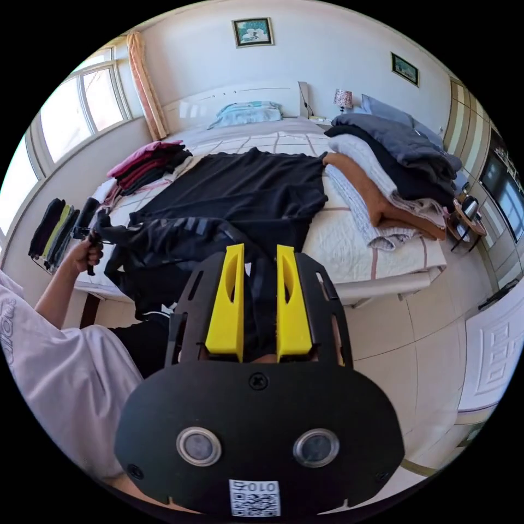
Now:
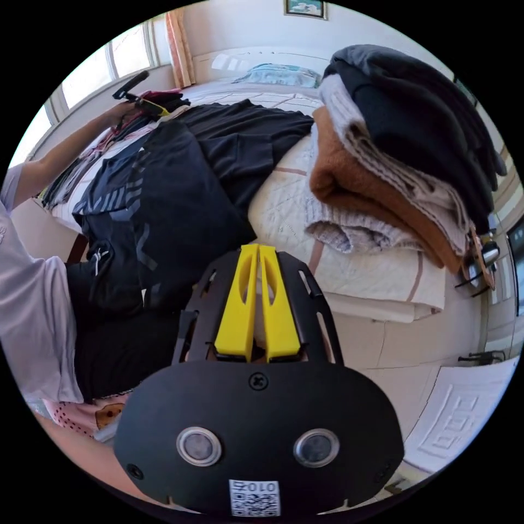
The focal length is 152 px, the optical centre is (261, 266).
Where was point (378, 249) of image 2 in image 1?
[402, 243]
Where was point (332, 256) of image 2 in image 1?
[382, 255]
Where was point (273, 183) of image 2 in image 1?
[331, 220]
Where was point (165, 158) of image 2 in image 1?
[231, 208]
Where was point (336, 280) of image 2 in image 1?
[387, 268]
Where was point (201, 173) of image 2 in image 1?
[286, 220]
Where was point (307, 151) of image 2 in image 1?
[334, 189]
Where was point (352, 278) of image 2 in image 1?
[394, 264]
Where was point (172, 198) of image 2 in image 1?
[269, 241]
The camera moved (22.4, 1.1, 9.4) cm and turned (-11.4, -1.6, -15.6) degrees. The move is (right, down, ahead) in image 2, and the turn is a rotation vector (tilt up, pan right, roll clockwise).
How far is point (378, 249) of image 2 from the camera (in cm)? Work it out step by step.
In image 1: (402, 243)
Lens distortion: too large to triangulate
Depth by eye ~ 19.5 cm
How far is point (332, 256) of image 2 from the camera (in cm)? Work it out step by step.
In image 1: (382, 255)
Lens distortion: too large to triangulate
Depth by eye ~ 22.2 cm
